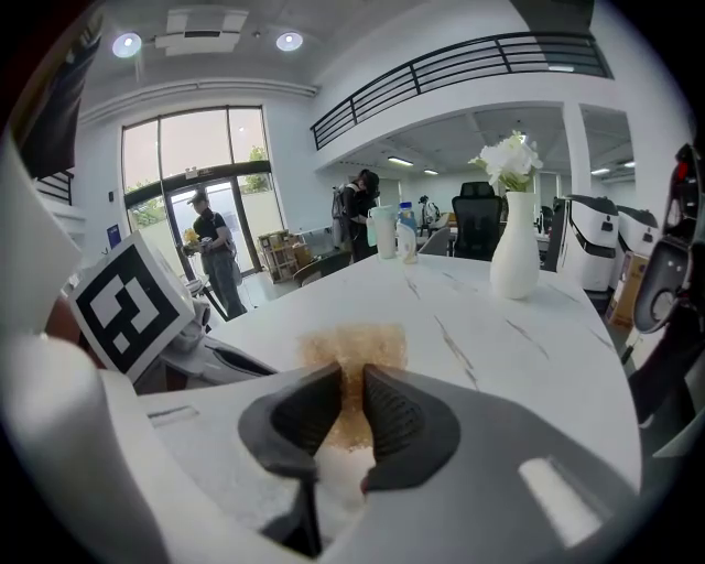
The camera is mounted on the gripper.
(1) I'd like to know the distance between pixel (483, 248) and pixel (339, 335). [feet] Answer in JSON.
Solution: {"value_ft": 6.5}
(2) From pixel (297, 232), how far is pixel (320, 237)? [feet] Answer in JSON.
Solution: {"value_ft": 1.9}
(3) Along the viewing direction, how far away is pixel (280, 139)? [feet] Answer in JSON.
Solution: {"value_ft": 10.7}
